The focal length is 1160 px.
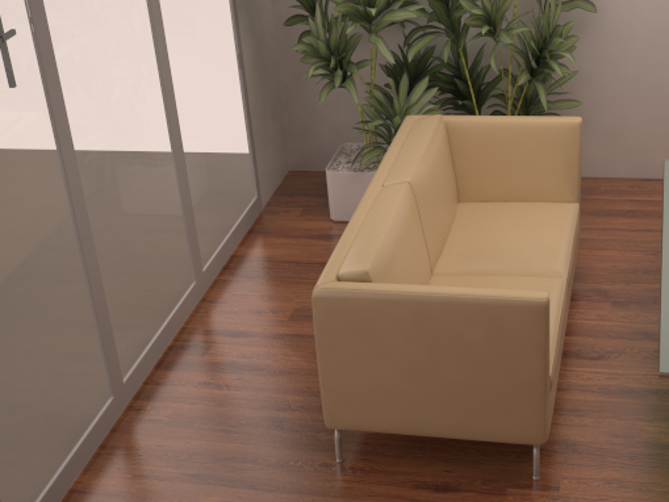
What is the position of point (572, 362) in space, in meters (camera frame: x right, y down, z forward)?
(1.05, 0.49, 5.12)

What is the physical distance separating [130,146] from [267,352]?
1.15 metres

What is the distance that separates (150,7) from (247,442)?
197cm

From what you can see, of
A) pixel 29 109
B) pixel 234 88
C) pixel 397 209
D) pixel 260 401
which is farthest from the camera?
pixel 234 88

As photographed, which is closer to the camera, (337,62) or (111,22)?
(111,22)

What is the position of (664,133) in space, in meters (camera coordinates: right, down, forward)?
(1.87, -0.66, 6.61)

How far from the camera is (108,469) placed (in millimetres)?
4706

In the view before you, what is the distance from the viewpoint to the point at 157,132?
17.4 ft

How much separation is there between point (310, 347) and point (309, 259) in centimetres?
89

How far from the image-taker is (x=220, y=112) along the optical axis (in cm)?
609

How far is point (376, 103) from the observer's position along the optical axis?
6.25 m

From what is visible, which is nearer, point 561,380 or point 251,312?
point 561,380

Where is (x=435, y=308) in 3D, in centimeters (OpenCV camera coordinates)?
(36, 21, 417)

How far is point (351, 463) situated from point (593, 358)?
1257 millimetres

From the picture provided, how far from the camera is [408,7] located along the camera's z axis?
590 centimetres

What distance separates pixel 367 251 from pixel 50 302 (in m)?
1.22

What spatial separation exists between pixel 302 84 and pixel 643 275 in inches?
95.1

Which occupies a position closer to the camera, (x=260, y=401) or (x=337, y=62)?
(x=260, y=401)

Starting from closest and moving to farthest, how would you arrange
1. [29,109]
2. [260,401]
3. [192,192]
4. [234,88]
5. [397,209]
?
1. [29,109]
2. [397,209]
3. [260,401]
4. [192,192]
5. [234,88]

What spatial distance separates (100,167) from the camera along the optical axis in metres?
4.78

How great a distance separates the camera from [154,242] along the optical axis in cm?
533

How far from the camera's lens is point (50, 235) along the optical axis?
4397 millimetres

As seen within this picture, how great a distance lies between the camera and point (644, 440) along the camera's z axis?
4.58 meters
